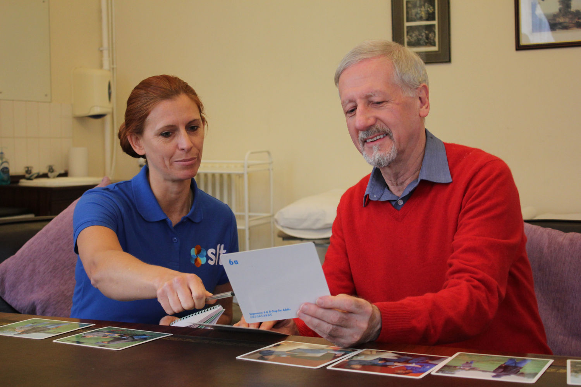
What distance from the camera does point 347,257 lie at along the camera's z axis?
5.00ft

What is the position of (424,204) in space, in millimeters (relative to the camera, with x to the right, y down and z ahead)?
(331, 26, 1386)

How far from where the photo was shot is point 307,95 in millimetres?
3955

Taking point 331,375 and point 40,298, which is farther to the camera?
point 40,298

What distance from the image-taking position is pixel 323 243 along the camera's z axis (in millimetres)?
3133

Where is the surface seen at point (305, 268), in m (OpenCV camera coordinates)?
(0.03, 0.13, 0.94)

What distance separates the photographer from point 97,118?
4.57m

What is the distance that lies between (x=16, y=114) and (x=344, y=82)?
3325 millimetres

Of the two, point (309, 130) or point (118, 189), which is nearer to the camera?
point (118, 189)

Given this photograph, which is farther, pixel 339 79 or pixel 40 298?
pixel 40 298

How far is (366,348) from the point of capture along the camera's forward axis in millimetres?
1008

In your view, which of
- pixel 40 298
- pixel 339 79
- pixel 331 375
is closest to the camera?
pixel 331 375

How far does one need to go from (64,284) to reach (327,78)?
2442 mm

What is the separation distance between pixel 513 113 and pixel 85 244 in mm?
2804

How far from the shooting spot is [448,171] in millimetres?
1375

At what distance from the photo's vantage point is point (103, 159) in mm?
4746

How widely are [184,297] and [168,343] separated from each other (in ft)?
0.34

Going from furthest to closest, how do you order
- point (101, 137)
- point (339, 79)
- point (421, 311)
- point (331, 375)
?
point (101, 137) > point (339, 79) > point (421, 311) > point (331, 375)

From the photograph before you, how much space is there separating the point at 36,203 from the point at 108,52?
1565 millimetres

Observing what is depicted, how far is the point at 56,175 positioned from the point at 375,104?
3381mm

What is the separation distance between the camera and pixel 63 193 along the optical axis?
147 inches

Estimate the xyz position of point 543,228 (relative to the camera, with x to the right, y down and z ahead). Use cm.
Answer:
(79, 11, 175)

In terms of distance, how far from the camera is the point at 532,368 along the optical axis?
857 mm
